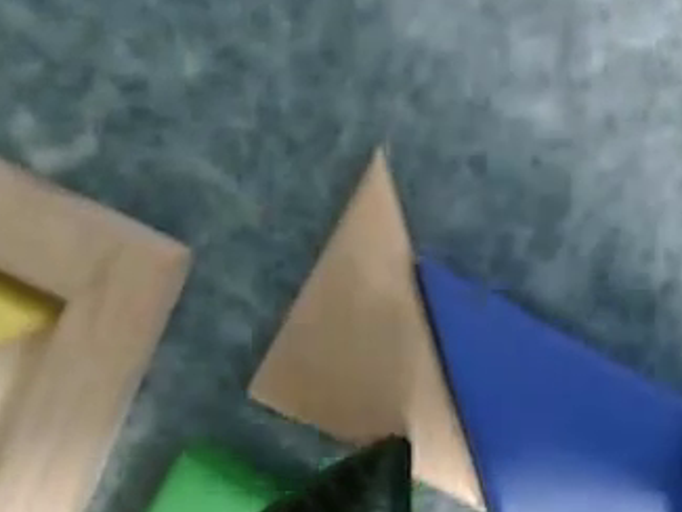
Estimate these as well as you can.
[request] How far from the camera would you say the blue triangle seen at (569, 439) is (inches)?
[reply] 4.4
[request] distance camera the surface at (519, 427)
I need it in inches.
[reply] 4.5
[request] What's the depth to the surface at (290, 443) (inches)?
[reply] 5.1
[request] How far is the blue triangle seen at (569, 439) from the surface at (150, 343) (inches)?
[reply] 2.1
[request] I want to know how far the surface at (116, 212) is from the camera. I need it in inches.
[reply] 5.0
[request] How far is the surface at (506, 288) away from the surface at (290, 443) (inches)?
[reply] 1.4
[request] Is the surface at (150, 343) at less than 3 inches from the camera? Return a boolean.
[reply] false
